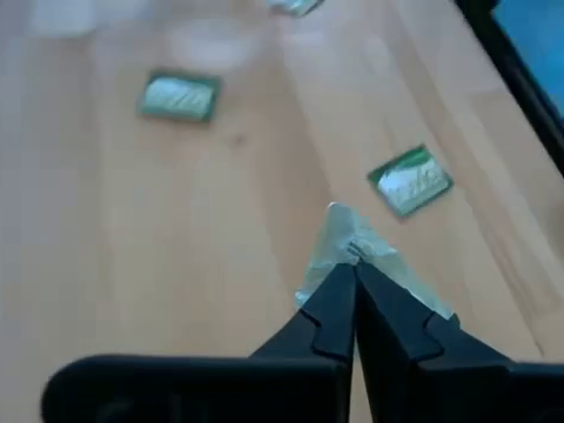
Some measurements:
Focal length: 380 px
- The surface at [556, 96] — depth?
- about 313mm
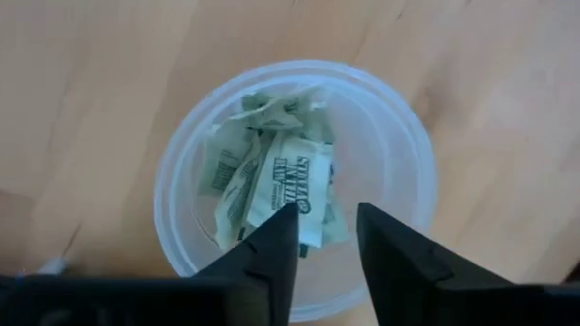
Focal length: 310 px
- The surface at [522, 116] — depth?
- about 219mm
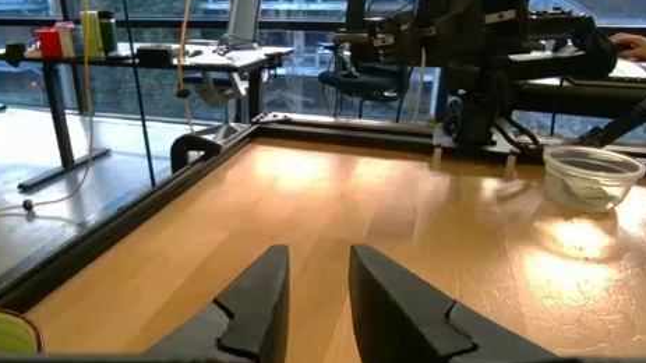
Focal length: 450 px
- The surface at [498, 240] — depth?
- about 496mm
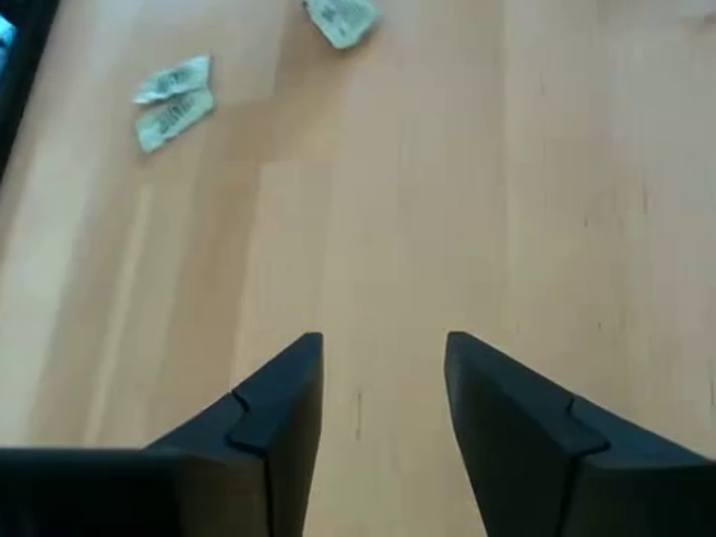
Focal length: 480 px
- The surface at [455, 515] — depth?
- about 200mm
